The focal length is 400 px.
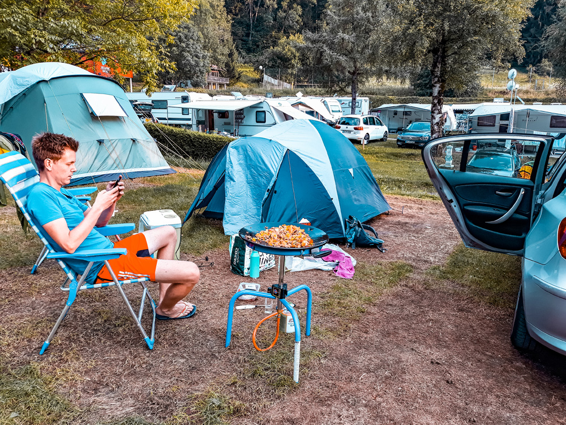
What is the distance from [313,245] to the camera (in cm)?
266

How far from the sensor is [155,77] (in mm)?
12039

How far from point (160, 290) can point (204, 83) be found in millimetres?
38915

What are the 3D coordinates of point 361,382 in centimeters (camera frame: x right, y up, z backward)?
(51, -110, -259)

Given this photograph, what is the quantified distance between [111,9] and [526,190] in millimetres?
10815

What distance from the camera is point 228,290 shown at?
13.0 ft

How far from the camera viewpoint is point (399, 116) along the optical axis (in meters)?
25.7

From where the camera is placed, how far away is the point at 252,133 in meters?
16.6

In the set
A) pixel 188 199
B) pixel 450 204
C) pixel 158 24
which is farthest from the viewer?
pixel 158 24

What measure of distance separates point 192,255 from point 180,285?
203 cm

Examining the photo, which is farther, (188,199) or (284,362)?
(188,199)

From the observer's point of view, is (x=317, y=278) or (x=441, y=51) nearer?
(x=317, y=278)

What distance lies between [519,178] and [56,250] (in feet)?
12.3

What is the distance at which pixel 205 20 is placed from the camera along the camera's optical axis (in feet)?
155

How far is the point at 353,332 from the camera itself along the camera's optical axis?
322cm

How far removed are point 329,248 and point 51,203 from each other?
310 cm

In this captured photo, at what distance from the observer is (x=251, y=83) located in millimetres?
48719

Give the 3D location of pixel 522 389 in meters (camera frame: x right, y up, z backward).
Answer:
(1.52, -1.12, -2.56)

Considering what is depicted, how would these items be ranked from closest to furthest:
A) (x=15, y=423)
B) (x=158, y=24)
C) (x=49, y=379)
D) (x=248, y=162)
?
1. (x=15, y=423)
2. (x=49, y=379)
3. (x=248, y=162)
4. (x=158, y=24)

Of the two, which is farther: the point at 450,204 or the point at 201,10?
the point at 201,10

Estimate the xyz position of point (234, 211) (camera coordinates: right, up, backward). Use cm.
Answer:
(-66, 1, -539)

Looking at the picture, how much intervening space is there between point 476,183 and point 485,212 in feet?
0.91

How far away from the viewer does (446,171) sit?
12.2 feet
